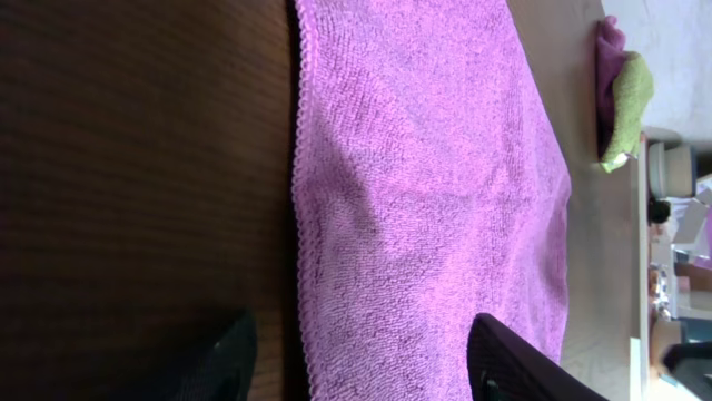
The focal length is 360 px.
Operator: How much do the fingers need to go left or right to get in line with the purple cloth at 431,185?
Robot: 3.3 centimetres right
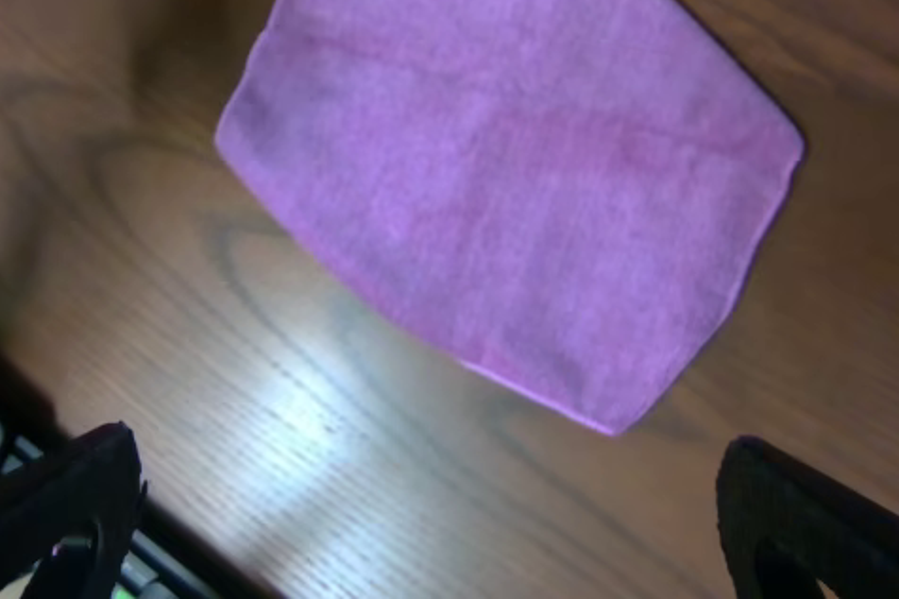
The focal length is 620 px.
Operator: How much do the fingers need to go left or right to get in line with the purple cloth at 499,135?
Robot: 3.8 centimetres right
